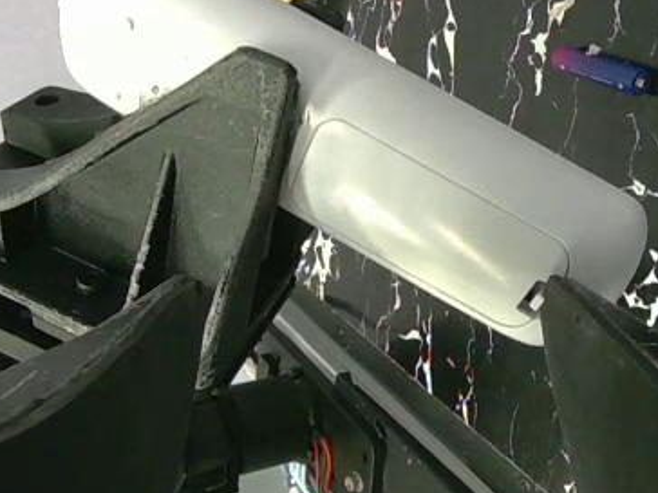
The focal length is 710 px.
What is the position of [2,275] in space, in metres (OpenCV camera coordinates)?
(-0.081, 0.007, 0.182)

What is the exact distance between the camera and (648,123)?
249 millimetres

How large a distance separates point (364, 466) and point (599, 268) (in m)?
0.337

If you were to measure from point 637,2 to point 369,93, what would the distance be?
0.155 meters

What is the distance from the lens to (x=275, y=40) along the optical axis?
5.81 inches

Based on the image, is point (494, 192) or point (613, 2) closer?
point (494, 192)

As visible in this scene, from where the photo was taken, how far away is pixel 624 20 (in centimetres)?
25.3

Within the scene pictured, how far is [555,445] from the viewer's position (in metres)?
0.312

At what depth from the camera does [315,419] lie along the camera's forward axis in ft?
1.680

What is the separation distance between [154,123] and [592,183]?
9.8cm

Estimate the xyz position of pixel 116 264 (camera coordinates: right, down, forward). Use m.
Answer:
(-0.053, 0.004, 0.184)

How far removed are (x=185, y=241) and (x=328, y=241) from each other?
33.1 centimetres

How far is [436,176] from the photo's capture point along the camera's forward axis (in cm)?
14.8

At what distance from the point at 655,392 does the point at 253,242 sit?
0.097 m

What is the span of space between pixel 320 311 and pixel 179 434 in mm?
388

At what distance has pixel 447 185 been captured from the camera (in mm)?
148

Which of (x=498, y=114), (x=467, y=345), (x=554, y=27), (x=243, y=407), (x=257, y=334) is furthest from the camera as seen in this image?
(x=243, y=407)

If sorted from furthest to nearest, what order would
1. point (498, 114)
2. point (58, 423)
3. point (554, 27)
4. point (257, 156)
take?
point (498, 114), point (554, 27), point (257, 156), point (58, 423)

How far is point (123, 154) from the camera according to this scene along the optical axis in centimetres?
16.3

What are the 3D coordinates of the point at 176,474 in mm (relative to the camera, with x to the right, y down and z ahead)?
(-27, 41, 132)

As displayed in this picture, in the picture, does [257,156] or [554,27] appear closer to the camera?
[257,156]

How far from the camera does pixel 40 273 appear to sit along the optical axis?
0.603 feet

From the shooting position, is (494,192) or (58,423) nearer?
(58,423)
